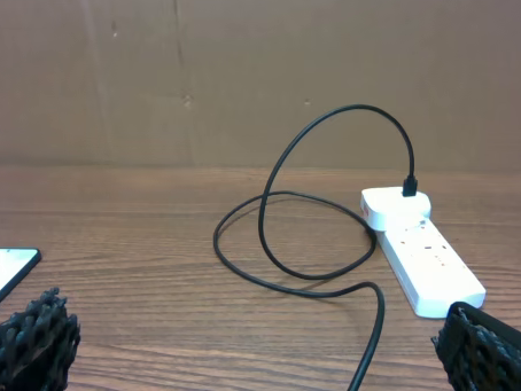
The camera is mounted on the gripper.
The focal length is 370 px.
With x increasing rightward, is the step dx from the image centre to the white power strip positive?
yes

If this photo were flipped horizontally, would the white power strip appear on the right or left side of the gripper?
left

